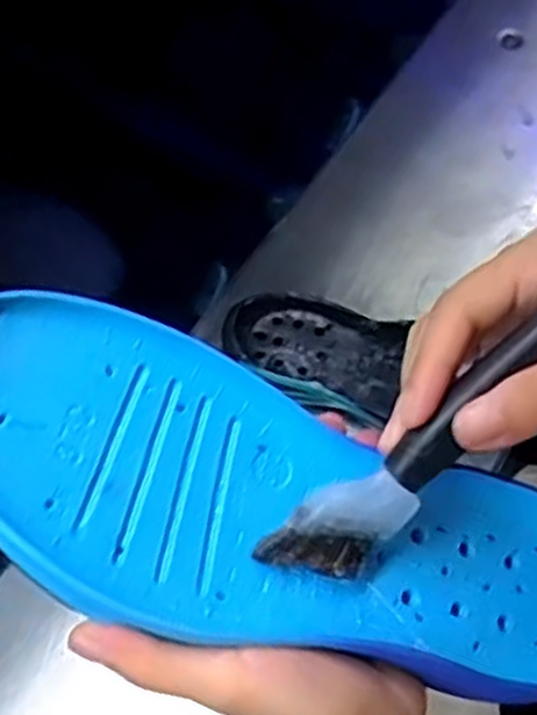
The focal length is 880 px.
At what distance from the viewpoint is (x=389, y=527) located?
0.294 m

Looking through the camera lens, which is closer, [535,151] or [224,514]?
[224,514]

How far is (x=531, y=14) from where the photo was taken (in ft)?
2.502

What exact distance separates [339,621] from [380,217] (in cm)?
45.4

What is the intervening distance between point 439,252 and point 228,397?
1.324 feet

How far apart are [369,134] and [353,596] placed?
49.1 cm

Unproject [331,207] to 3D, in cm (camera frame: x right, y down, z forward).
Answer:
(5.0, -11.5, 69.6)

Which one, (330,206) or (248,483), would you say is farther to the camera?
(330,206)

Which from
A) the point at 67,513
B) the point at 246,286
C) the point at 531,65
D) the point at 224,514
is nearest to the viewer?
the point at 67,513

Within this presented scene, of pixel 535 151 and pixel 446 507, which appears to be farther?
pixel 535 151

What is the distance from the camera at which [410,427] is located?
11.04 inches

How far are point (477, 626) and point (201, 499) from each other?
0.113 m

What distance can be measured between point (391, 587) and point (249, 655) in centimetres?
6.2

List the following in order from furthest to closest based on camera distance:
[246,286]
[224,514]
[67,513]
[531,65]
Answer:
[531,65] → [246,286] → [224,514] → [67,513]

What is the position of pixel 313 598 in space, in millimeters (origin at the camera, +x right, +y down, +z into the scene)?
(15, 82, 291)

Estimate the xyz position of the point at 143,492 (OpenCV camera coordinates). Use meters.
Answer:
(-0.041, 0.044, 0.287)

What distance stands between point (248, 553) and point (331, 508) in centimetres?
3.3

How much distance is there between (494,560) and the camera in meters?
0.326

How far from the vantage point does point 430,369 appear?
0.276 meters

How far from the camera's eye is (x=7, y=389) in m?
0.272

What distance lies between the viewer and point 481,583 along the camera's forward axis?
0.321m

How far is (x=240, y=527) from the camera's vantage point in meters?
0.297

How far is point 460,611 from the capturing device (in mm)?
313
